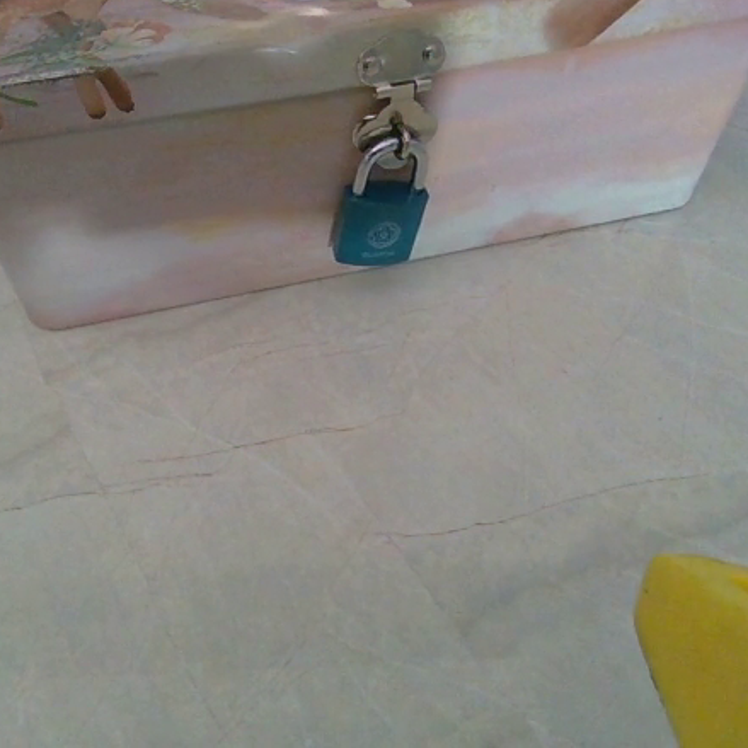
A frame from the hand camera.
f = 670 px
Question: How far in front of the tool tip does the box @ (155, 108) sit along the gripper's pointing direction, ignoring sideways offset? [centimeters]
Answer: 10.6

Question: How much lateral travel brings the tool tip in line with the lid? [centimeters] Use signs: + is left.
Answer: 6.3

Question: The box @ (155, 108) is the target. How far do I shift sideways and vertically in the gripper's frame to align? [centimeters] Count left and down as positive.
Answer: 3.5, -5.1

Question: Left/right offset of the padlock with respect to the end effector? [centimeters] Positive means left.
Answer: -2.4

